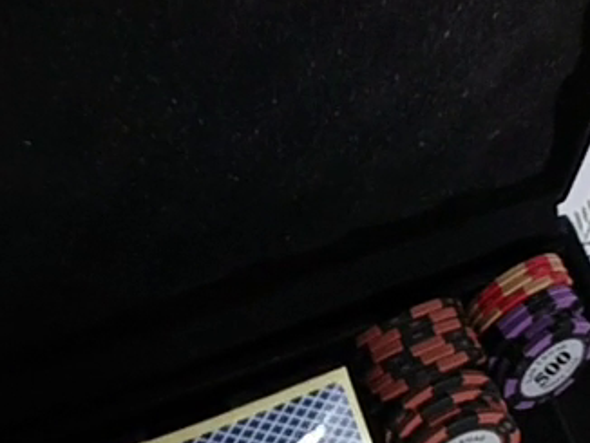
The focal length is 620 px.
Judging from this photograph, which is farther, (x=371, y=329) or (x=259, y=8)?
(x=371, y=329)

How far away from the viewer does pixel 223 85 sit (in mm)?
132

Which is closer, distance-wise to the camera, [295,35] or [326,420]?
[295,35]

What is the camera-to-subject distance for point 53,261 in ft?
0.475

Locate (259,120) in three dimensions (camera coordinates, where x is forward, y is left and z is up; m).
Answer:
(0.144, 0.008, 0.024)

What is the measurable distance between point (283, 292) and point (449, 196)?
0.064 meters

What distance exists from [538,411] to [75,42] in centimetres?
19.1

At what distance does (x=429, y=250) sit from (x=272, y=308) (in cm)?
5.3

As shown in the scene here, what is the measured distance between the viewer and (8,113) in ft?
0.370

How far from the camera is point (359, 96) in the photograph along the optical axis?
152 millimetres

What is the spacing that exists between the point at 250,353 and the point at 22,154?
85mm

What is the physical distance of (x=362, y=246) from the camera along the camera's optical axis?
187 millimetres

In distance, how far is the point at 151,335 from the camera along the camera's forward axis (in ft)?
0.545

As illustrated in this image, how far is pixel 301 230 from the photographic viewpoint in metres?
0.178

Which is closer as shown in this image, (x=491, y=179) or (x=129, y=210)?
(x=129, y=210)

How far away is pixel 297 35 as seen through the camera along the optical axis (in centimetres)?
13.0

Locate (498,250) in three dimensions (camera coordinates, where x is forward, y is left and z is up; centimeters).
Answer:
(19.7, -6.7, -0.9)

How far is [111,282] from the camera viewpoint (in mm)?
159

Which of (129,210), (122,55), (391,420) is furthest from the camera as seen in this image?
(391,420)

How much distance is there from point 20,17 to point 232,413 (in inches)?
4.35

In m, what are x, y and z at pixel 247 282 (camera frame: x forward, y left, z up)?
(0.177, 0.014, -0.018)

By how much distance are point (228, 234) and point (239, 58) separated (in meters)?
0.054

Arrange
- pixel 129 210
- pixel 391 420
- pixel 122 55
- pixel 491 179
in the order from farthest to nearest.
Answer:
pixel 491 179 → pixel 391 420 → pixel 129 210 → pixel 122 55
